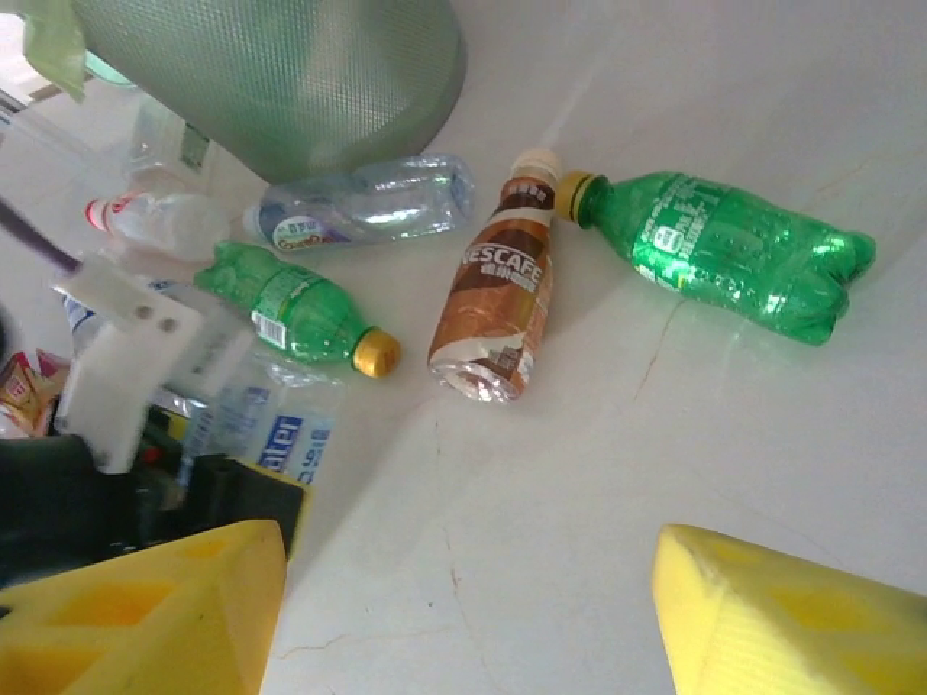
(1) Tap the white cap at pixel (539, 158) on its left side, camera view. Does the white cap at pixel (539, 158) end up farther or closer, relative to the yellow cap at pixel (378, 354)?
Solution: Farther.
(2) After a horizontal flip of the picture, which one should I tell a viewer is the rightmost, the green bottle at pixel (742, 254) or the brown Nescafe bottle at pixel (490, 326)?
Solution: The brown Nescafe bottle.
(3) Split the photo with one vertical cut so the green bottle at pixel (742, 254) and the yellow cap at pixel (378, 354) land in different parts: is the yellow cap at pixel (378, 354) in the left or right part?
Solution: Left.
